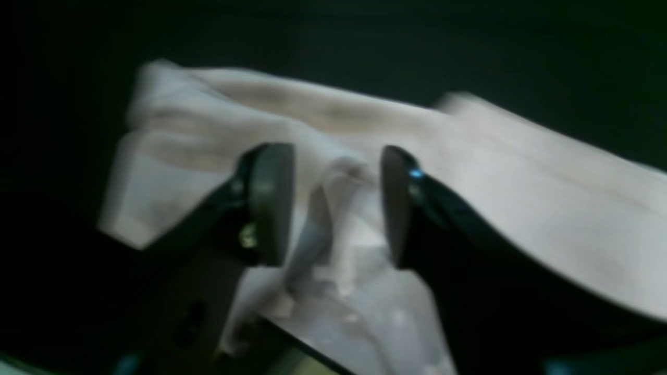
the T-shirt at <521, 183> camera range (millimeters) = 176
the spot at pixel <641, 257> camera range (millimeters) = 156
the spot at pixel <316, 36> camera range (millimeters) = 220
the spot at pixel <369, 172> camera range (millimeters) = 171
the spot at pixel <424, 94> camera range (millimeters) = 195
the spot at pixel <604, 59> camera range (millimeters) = 164
